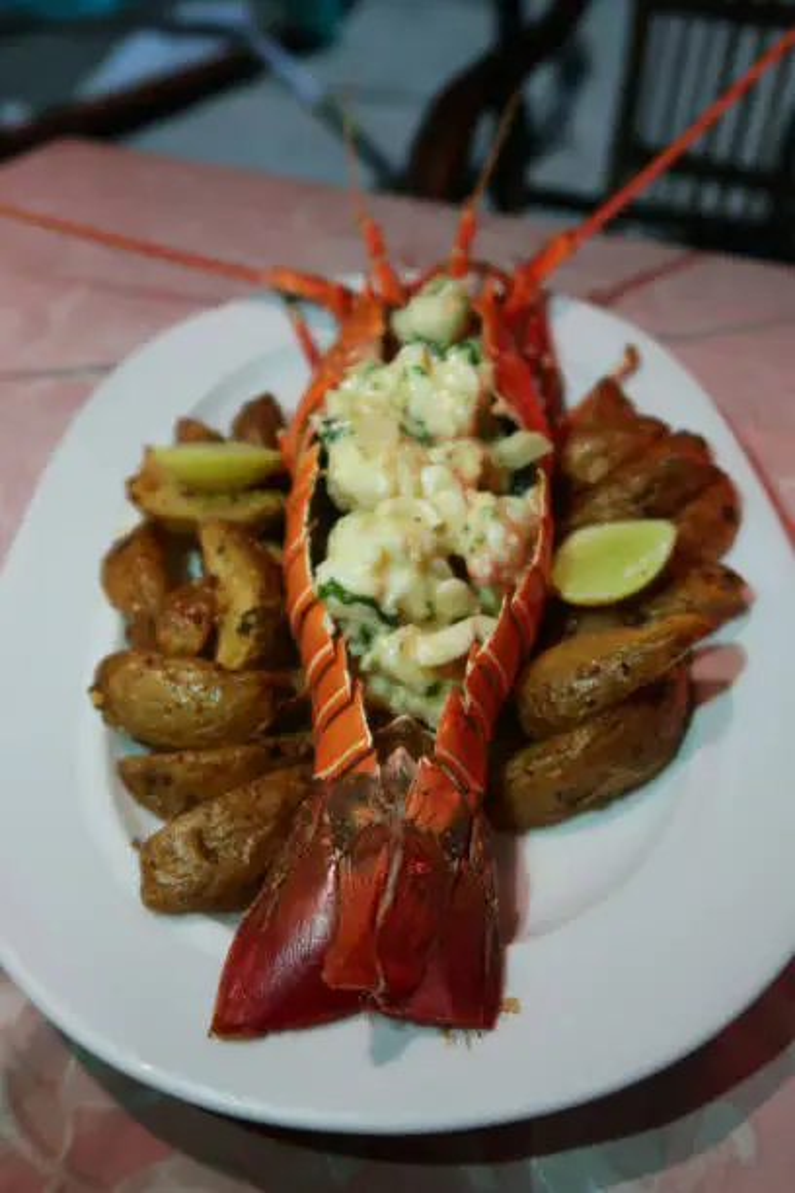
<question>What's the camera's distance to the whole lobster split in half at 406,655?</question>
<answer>I'd say 53.5 centimetres.</answer>
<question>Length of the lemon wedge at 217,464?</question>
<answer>Roughly 5.0 centimetres.</answer>
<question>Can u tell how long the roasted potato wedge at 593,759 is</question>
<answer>It comes to about 7.7 centimetres.</answer>
